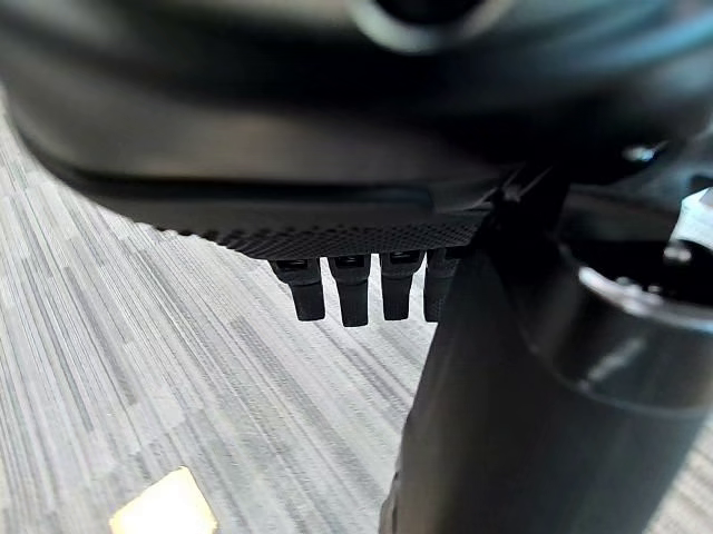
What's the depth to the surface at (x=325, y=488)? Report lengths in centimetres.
55.2 centimetres
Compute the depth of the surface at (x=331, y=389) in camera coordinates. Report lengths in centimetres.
63.7 centimetres
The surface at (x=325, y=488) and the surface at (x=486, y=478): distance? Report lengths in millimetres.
579 millimetres
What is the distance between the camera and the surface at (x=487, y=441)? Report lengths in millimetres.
65 millimetres
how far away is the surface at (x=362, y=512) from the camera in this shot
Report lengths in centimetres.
53.5 centimetres
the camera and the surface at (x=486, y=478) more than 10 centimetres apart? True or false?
False
